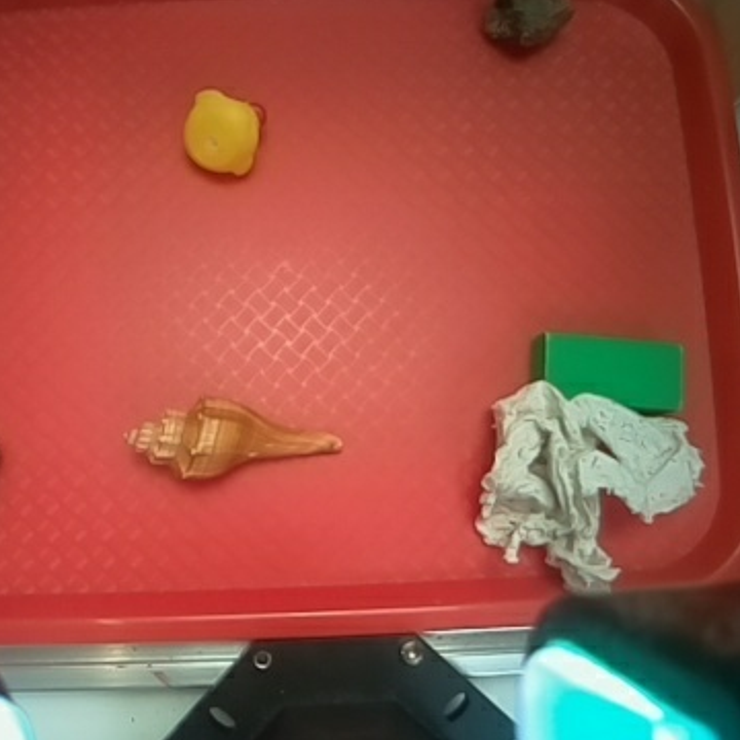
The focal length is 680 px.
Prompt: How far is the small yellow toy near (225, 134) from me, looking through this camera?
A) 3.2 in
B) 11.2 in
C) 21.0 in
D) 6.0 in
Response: B

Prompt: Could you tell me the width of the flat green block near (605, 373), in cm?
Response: 2.7 cm

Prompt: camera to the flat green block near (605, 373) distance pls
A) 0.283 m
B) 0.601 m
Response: A

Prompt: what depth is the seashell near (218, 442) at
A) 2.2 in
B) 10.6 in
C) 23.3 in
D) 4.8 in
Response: B

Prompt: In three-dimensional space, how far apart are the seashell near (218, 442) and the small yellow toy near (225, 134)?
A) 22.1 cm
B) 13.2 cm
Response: B

